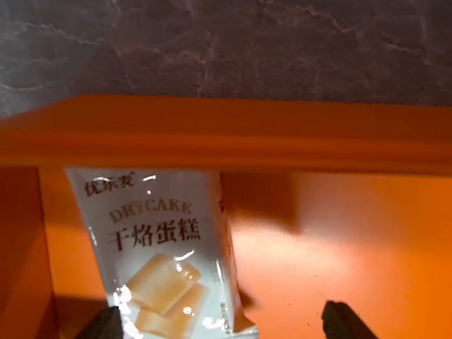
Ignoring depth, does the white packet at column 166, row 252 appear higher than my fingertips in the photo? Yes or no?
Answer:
Yes.
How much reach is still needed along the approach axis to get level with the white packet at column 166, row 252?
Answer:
Roughly 1.3 cm ahead of the tips.
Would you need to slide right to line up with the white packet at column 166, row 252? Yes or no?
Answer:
no
